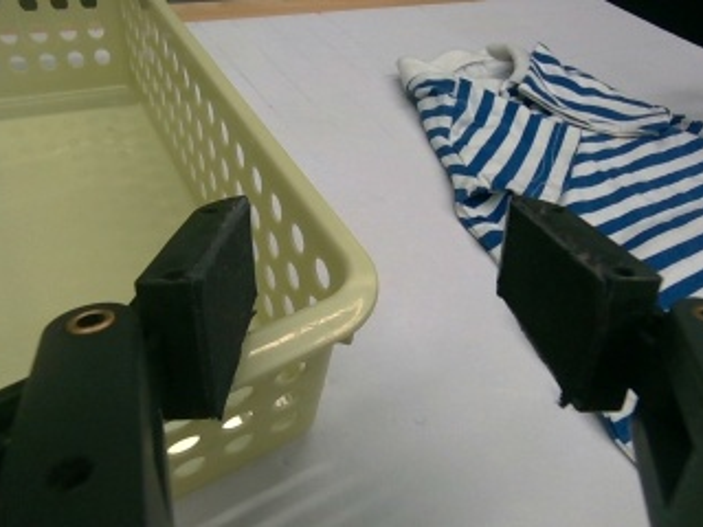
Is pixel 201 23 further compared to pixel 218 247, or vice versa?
pixel 201 23

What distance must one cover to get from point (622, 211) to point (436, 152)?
0.120 m

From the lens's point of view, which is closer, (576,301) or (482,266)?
(576,301)

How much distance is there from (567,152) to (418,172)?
108 mm

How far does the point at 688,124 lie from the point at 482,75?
16.4 cm

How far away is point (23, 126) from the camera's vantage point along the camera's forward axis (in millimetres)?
272

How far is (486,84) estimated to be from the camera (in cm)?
35.7

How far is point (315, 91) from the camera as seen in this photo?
1.148 ft

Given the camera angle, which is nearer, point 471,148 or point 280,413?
point 280,413

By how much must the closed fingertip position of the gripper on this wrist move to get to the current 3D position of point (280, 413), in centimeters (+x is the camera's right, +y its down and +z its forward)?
(-2.7, 5.1, 3.8)

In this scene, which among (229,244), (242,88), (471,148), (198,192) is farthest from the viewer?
(242,88)

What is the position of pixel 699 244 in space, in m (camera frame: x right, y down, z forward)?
(0.201, -0.011, 0.272)

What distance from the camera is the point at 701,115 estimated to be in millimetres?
408

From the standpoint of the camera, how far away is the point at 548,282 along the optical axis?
0.299ft

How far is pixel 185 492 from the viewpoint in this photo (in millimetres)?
153

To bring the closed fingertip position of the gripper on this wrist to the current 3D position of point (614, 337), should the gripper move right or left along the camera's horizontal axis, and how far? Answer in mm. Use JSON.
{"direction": "right", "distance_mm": 37}

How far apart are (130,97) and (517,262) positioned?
28.7 cm

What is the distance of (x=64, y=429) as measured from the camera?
0.184 feet

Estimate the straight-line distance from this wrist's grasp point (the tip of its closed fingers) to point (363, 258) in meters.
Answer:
0.010

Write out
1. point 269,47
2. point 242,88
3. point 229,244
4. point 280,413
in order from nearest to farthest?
point 229,244 < point 280,413 < point 242,88 < point 269,47

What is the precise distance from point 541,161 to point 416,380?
0.190m

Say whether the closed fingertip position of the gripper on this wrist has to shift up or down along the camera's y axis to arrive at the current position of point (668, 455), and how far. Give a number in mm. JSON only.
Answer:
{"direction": "down", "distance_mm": 31}

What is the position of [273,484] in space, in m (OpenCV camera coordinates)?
(-0.026, 0.075, 0.161)

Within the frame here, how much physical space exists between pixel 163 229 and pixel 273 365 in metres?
0.161

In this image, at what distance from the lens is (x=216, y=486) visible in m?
0.158

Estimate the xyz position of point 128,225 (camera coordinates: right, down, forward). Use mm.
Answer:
(-109, -19, 234)

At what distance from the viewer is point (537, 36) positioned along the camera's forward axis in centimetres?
49.4
